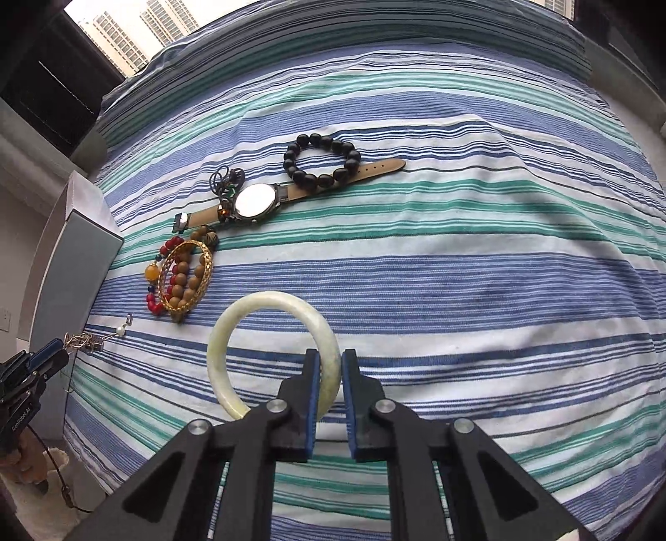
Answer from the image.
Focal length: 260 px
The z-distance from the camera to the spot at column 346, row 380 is 8.9 cm.
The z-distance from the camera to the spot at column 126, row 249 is 26.1 cm.
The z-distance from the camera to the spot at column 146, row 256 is 23.9 cm.
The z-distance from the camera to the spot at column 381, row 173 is 18.6 cm.
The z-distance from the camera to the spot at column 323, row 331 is 11.6 cm.
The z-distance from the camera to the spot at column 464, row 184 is 16.7 cm.
